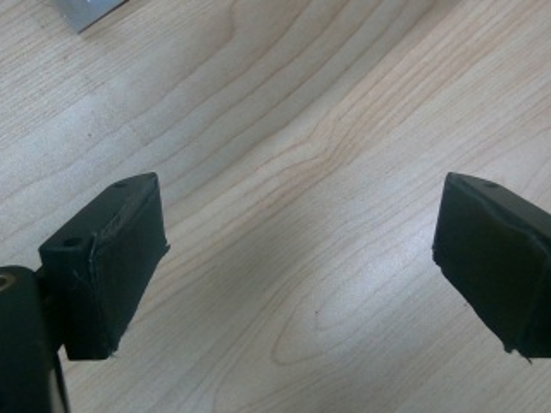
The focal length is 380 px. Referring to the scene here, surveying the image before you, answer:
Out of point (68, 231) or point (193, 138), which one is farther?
point (193, 138)

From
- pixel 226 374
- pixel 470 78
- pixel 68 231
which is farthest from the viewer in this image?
pixel 470 78

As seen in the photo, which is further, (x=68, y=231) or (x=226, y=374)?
(x=226, y=374)

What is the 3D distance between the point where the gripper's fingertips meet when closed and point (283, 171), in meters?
0.05

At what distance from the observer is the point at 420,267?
15.7 cm

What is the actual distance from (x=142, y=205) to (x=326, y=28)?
0.12m

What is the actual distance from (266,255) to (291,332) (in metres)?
0.03

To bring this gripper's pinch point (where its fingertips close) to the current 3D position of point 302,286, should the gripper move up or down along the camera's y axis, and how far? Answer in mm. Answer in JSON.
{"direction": "down", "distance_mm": 37}

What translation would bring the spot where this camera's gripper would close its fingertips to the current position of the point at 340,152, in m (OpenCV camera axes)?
(0.023, -0.018, 0.050)

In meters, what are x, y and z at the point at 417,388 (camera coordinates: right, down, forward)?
(0.058, 0.074, 0.152)

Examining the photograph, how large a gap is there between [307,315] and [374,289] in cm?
3.0

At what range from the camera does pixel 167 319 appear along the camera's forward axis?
0.14 meters

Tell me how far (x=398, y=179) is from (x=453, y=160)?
2.7cm

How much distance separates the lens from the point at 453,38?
16.9 centimetres

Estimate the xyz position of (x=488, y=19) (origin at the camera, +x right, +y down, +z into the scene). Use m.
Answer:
(0.098, -0.086, 0.171)

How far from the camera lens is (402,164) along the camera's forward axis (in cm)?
16.0

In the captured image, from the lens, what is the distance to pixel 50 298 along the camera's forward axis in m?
0.07

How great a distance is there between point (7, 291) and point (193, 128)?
98 millimetres

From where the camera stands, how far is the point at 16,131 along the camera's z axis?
146 millimetres

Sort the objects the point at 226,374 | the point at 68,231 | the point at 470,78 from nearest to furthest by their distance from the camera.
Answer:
the point at 68,231 → the point at 226,374 → the point at 470,78

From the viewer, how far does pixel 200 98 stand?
0.15 m

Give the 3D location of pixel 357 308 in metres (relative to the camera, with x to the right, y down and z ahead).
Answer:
(0.033, 0.042, 0.153)

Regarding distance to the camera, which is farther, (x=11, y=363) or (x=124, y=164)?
(x=124, y=164)

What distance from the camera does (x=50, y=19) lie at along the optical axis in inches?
5.94

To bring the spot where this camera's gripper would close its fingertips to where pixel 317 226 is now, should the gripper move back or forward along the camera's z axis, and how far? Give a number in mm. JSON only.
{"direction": "forward", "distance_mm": 47}

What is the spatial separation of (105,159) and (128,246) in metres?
0.08

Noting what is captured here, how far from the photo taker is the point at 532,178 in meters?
0.17
